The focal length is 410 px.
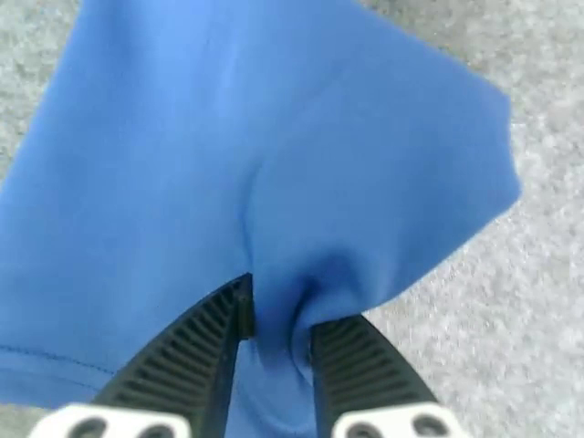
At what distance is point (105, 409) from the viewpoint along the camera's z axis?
0.074m

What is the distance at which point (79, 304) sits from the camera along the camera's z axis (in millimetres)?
158

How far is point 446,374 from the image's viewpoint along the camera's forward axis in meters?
0.199

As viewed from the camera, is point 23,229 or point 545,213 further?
point 545,213

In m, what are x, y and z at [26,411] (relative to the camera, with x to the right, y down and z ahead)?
(-0.111, 0.078, 0.165)

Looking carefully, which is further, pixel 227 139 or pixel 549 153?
pixel 549 153

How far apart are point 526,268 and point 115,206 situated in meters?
0.181

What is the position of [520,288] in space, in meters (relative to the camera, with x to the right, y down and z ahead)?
(0.104, 0.033, 0.195)

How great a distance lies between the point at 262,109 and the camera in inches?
5.57

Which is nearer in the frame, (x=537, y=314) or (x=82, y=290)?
(x=82, y=290)

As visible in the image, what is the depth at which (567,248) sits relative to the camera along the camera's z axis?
0.638 feet

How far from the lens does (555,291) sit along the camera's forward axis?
0.198m

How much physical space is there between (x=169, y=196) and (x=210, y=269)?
3.1 centimetres

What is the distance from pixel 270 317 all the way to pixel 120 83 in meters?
0.094

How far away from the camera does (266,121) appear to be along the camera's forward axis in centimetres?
14.2

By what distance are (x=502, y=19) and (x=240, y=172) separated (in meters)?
0.123

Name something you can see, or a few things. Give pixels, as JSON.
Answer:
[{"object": "blue shirt", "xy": [275, 146]}]

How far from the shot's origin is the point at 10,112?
14.9cm
